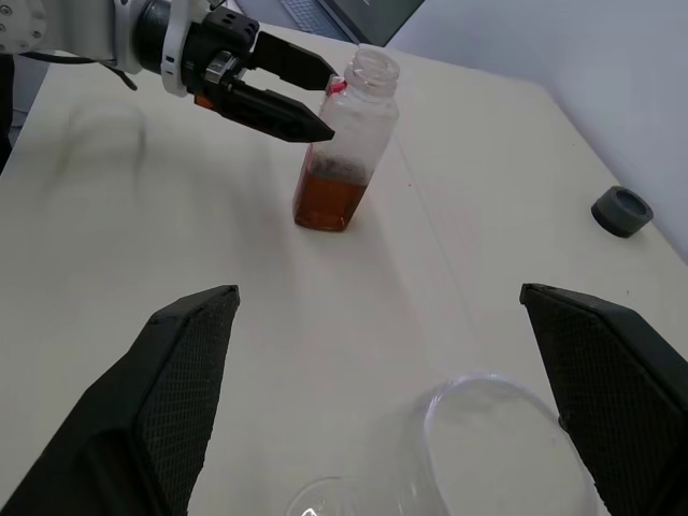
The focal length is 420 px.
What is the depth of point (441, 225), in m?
0.466
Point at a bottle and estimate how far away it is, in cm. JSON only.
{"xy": [359, 106], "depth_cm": 31.0}
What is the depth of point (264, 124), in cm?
28.9
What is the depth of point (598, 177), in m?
0.659
